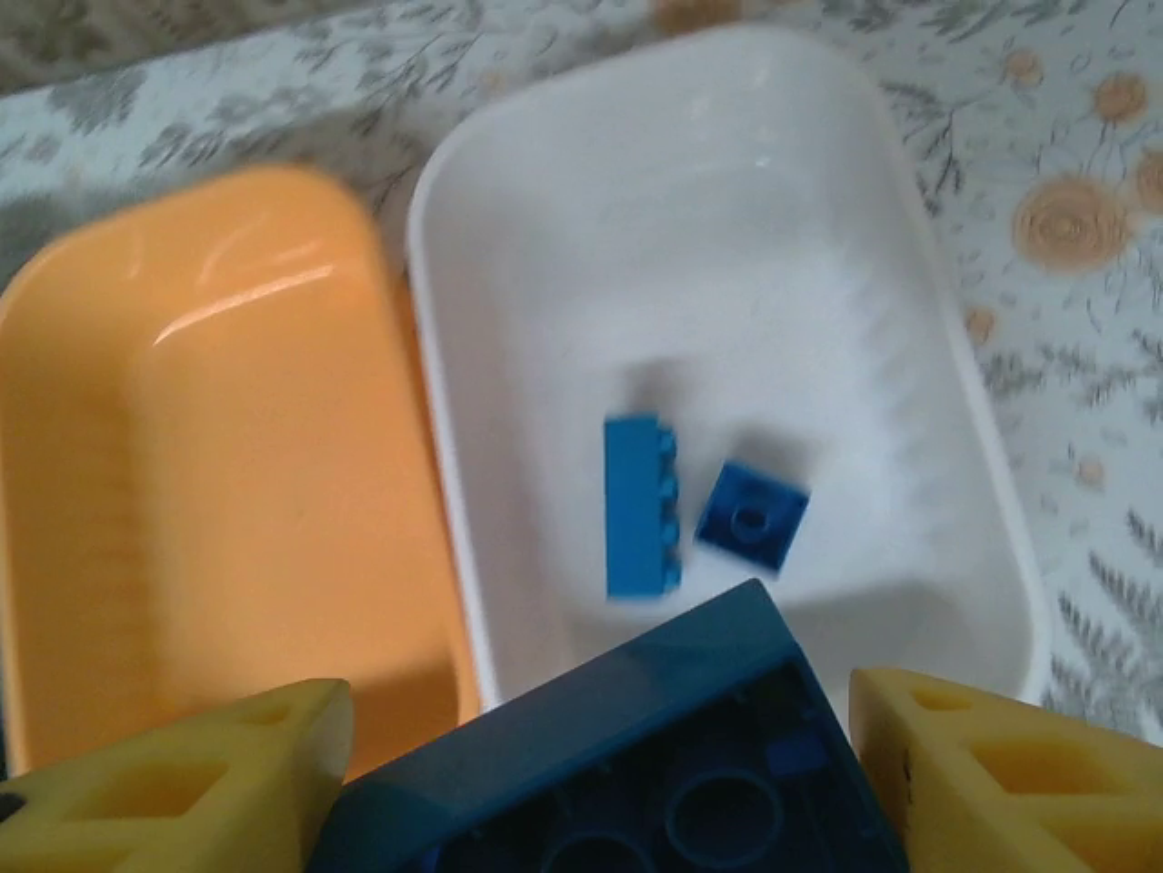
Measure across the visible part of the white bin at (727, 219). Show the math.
Real size ≈ 16.4 cm
Edges: (436, 447), (970, 349)
Apparent size = √((970 - 436)² + (447 - 349)²) = 543 px
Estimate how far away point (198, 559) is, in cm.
30.7
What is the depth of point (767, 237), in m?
0.285
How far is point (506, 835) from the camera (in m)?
0.074
